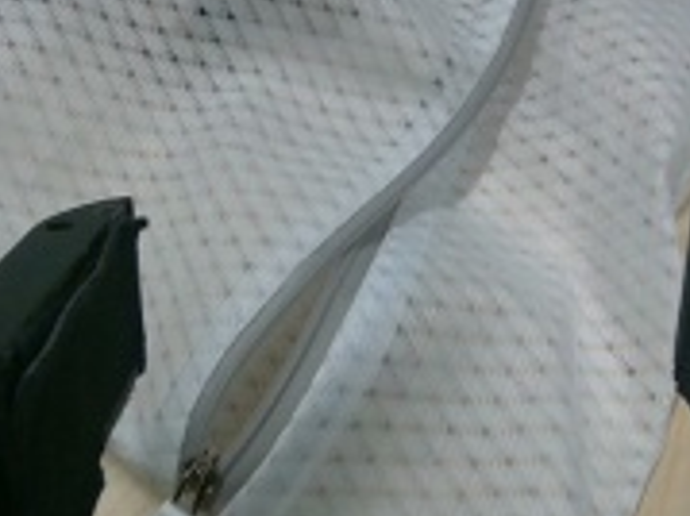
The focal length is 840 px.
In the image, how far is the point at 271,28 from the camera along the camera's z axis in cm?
21.0

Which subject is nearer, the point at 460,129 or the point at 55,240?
the point at 55,240

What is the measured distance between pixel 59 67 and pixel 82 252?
5.21 inches

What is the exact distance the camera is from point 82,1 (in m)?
0.203

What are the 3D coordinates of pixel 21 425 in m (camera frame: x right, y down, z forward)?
(-0.027, 0.014, 0.071)

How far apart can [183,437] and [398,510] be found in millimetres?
45

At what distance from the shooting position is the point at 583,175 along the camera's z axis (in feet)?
0.695

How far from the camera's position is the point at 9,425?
70mm

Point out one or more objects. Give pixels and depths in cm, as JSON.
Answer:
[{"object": "grey zipper", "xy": [437, 152], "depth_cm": 20.6}]

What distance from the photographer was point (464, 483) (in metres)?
0.170

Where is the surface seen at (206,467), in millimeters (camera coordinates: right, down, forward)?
(-27, 40, 164)

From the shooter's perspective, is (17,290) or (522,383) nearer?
(17,290)

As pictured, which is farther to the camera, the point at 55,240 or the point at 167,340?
the point at 167,340

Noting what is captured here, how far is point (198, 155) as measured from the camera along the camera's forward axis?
0.203 metres

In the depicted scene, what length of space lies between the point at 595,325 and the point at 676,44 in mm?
86

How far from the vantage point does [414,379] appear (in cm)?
17.3

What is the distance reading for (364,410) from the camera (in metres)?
0.168

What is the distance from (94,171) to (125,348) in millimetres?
116
